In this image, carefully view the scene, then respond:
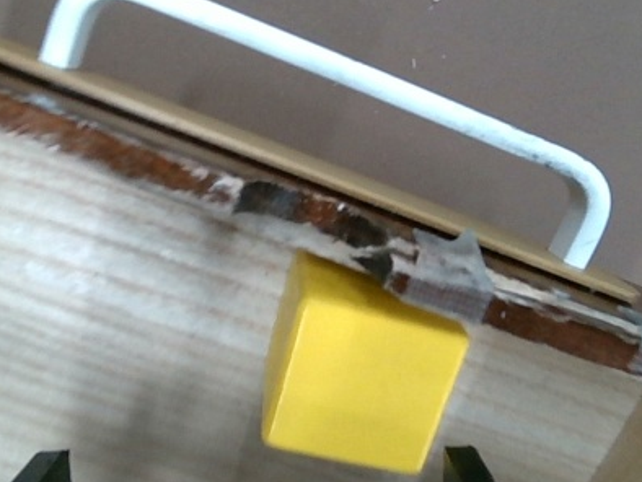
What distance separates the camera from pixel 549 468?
0.244 meters

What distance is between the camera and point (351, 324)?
0.532ft

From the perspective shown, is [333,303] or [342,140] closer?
[333,303]

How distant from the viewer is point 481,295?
14.7cm

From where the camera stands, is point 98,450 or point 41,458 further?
point 98,450

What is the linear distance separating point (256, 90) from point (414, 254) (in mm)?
188

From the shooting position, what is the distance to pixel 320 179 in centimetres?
16.4

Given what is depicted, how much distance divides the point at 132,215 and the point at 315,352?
0.081 meters

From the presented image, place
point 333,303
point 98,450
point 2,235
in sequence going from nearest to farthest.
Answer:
point 333,303, point 2,235, point 98,450

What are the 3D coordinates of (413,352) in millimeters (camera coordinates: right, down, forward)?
(24, 29, 166)

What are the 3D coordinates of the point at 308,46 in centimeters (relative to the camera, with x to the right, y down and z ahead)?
(-0.3, -5.1, 16.3)

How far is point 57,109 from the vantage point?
13.5cm

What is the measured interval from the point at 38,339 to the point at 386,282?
134mm

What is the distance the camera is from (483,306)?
0.148 metres

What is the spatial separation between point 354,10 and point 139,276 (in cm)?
17.3

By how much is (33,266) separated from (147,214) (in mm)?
43

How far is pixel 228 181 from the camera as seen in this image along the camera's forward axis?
137mm

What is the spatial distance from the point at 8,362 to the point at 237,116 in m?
0.159

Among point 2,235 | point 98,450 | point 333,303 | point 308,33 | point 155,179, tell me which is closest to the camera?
point 155,179

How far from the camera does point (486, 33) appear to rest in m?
0.310

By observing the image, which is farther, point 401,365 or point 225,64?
point 225,64

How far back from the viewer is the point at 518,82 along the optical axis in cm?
32.0

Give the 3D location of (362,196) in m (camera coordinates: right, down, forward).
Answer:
(0.011, -0.012, 0.166)
